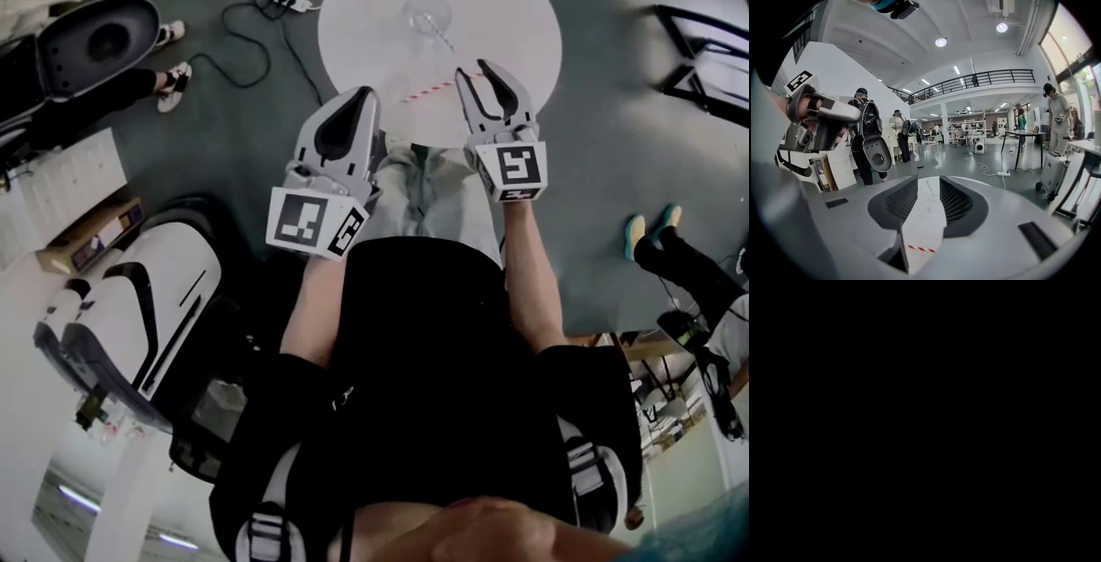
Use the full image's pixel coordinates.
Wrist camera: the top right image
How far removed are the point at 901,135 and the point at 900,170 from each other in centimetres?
100.5

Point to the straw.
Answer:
(922, 249)

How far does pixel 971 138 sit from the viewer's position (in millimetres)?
3750

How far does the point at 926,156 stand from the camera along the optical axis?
2982mm

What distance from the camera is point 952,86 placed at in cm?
466.6

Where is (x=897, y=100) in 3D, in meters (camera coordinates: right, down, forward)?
(-1.191, -1.494, 3.034)

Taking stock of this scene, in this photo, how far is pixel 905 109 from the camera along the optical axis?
344.9cm

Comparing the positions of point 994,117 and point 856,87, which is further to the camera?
point 994,117

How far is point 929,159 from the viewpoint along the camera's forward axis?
265.1cm

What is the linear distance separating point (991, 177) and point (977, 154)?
1380 millimetres

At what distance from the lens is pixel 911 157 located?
3.087m

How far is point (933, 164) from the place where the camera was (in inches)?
86.71

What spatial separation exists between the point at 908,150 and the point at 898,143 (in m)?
0.394

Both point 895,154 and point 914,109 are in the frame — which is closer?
point 895,154

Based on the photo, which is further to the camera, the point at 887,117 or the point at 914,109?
the point at 914,109

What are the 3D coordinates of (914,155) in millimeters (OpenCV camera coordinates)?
(-513, 740, 3230)

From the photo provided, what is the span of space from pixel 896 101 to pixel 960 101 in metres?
3.448

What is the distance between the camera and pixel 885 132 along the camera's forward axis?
8.104 feet
